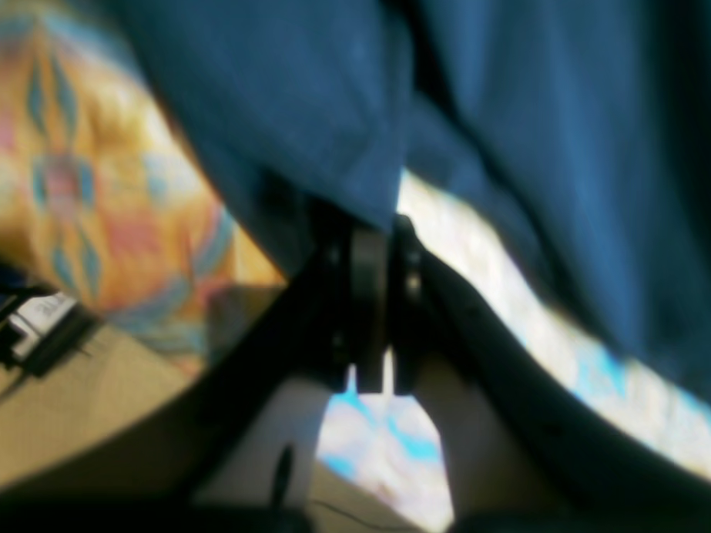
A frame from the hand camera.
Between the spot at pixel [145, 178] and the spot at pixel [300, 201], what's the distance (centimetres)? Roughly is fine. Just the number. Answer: 5
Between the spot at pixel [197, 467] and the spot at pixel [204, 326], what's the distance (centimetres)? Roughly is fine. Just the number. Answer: 9
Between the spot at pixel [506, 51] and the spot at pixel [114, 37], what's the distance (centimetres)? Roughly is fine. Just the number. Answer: 11
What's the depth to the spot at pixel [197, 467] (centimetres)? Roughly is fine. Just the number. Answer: 5
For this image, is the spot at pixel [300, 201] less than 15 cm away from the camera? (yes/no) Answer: yes
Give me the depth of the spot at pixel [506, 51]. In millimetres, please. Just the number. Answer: 120
